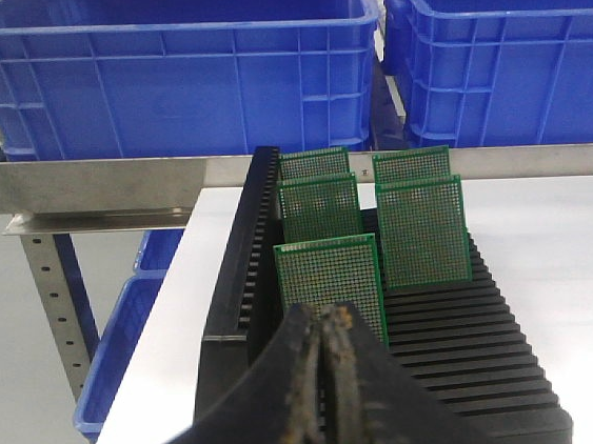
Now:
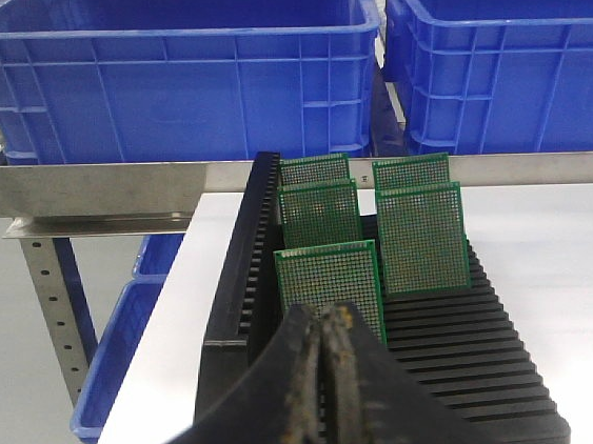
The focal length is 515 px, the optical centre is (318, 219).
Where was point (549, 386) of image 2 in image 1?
[550, 380]
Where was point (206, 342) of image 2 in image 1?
[206, 337]
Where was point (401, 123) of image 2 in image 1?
[401, 117]
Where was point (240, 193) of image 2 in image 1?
[239, 187]
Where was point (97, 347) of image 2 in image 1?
[99, 343]
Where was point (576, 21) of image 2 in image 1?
[577, 12]
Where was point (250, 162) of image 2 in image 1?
[249, 157]
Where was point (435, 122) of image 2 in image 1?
[435, 115]
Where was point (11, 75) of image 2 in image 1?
[8, 71]
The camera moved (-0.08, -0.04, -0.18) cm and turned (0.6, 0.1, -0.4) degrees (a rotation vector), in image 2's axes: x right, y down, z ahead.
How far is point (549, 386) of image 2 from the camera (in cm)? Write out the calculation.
Same point in image 1: (550, 380)
Lens distortion: small
Corrected for the turn = (550, 380) rotated by (-0.6, -0.1, 0.4) degrees = (549, 387)
Shift in y = 387 - 386 = 1 px, too small to triangulate
Depth by eye ≈ 32.8 cm
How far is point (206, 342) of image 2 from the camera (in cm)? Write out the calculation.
Same point in image 1: (206, 337)
Lens distortion: small
Corrected for the turn = (206, 337) rotated by (-0.6, -0.1, 0.4) degrees = (204, 342)
Shift in x = 204 - 206 = -2 px, too small to triangulate
Depth by eye ≈ 23.0 cm
